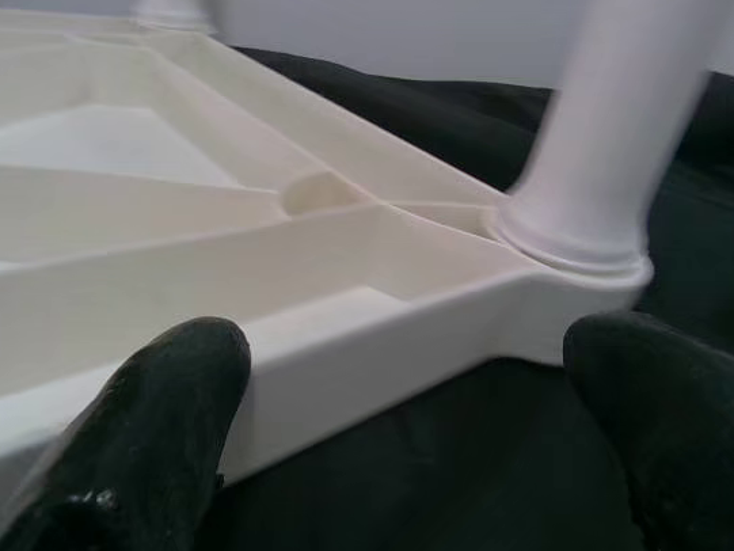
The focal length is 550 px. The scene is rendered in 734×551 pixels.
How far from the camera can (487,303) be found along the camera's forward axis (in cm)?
15.4

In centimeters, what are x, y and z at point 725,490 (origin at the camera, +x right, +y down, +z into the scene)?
(4.1, 2.5, 6.2)

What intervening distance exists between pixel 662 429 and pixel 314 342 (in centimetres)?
6.8

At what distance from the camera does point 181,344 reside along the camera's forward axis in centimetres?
8.3

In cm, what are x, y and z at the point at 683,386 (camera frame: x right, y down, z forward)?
(4.1, 1.5, 7.1)

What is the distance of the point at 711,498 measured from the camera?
6.3 cm

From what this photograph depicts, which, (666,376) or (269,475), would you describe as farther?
(269,475)

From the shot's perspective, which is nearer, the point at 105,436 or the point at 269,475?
the point at 105,436

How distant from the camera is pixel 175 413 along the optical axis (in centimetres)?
6.9

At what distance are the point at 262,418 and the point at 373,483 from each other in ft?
0.107

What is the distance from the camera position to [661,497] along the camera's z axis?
0.070 meters

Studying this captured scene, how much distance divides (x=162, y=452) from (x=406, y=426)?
9.1 cm

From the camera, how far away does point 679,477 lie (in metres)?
0.067

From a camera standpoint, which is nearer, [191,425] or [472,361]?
[191,425]

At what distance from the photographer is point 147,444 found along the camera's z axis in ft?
0.207

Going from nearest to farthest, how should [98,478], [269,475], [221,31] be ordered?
[98,478]
[269,475]
[221,31]

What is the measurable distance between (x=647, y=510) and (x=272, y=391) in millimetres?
71

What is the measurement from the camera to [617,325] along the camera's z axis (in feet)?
0.297

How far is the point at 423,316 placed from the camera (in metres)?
0.139

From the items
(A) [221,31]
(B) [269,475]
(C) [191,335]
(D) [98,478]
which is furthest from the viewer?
(A) [221,31]

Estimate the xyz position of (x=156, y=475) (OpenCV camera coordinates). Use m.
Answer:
(-0.024, 0.023, 0.063)

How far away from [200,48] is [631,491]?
373mm

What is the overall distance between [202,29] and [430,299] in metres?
0.328
